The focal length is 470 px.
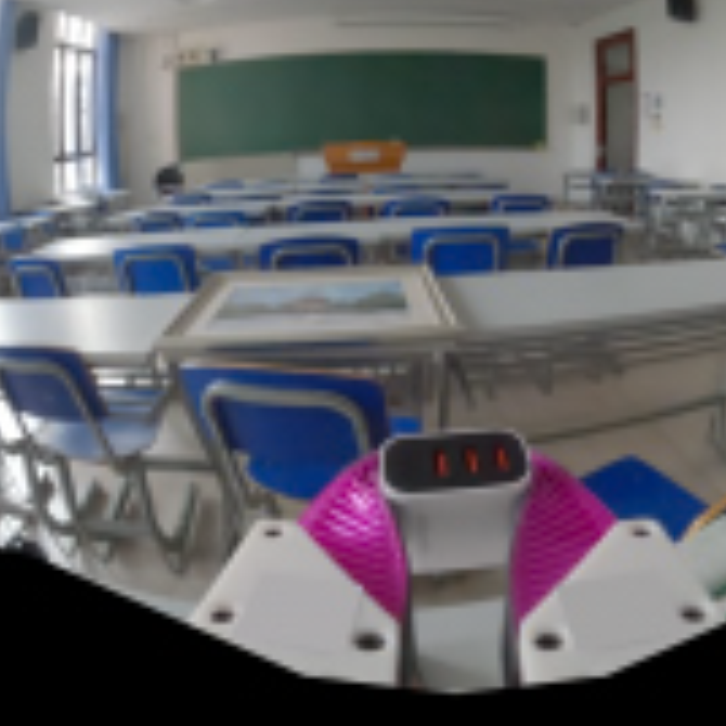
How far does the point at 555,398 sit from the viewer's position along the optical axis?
2.049 metres

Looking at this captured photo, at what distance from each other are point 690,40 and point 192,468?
551.7 cm

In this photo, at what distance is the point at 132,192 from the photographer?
6.505 m

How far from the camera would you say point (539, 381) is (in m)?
2.196

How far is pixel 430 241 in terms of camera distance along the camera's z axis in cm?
170.1

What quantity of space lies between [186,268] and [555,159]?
6.530 meters

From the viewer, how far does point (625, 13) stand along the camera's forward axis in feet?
13.288

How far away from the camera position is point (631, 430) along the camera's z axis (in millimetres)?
1777

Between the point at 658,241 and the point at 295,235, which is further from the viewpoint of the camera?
the point at 658,241

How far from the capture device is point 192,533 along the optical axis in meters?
1.493

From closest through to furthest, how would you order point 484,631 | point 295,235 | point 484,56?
point 484,631 → point 295,235 → point 484,56

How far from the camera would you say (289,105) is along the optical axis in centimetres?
597.3

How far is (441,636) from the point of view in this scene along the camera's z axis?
34.8 cm

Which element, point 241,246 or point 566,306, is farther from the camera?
point 241,246

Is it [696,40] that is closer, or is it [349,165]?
[696,40]

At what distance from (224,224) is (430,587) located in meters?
2.045

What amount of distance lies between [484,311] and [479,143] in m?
6.307

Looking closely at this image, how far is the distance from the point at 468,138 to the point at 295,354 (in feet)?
21.232

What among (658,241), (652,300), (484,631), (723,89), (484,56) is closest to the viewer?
(484,631)

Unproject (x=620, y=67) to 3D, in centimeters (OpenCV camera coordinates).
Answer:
(326.9, -377.1, 461.1)

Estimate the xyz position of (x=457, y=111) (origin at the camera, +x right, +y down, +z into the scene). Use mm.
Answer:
(1294, -3628, 6085)

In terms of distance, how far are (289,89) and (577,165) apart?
455.4cm

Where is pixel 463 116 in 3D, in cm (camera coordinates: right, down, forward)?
(138.1, -355.9, 611.7)
